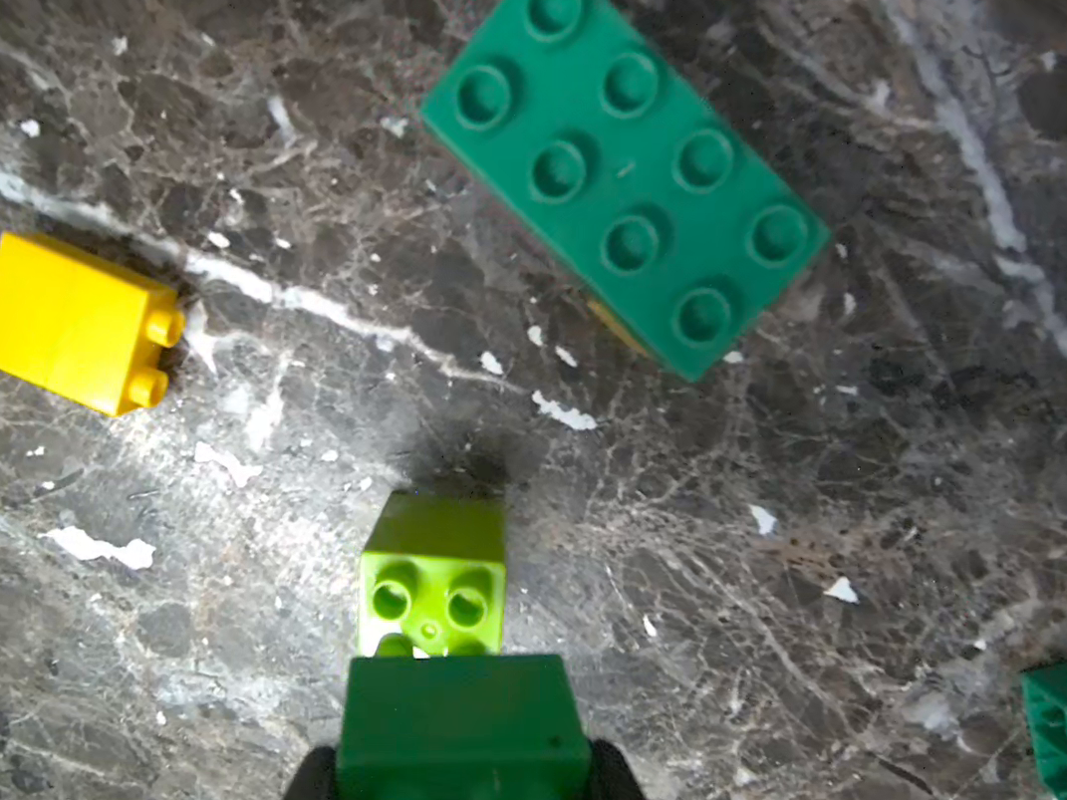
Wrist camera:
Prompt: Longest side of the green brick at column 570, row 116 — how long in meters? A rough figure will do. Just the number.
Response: 0.06

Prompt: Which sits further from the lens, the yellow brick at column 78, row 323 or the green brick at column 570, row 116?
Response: yellow brick

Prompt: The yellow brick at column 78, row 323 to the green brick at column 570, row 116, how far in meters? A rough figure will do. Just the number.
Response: 0.13

